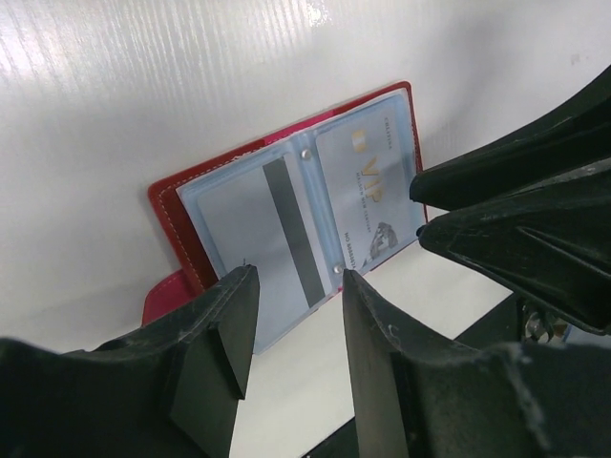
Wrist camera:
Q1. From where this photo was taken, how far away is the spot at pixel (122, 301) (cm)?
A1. 15.9 cm.

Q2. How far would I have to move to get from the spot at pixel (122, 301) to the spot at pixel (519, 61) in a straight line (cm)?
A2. 31.3 cm.

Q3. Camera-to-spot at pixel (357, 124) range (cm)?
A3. 19.9 cm.

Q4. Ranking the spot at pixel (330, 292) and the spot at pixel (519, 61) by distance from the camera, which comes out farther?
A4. The spot at pixel (519, 61).

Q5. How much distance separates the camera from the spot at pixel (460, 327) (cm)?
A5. 32.9 cm.

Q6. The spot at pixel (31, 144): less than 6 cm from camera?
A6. No.

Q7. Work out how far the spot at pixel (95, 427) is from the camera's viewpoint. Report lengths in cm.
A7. 4.6 cm.

